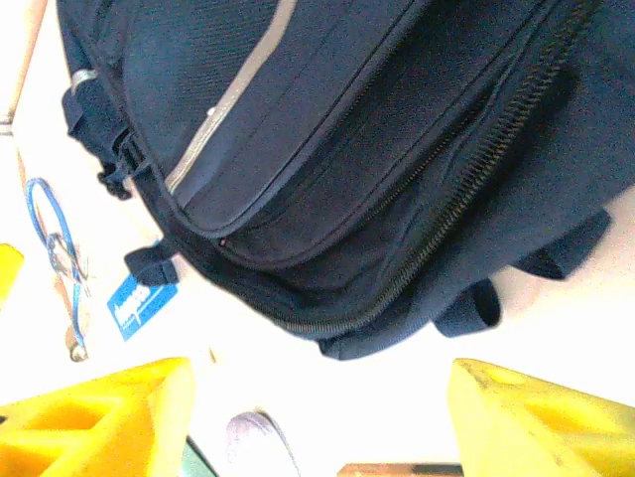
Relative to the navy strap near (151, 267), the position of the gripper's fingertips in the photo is lower.
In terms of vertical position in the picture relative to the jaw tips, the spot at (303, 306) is further up.
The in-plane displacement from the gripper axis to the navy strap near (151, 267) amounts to 14.7 centimeters to the left and 10.3 centimeters down.
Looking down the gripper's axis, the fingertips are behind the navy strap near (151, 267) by 22.1 centimeters.
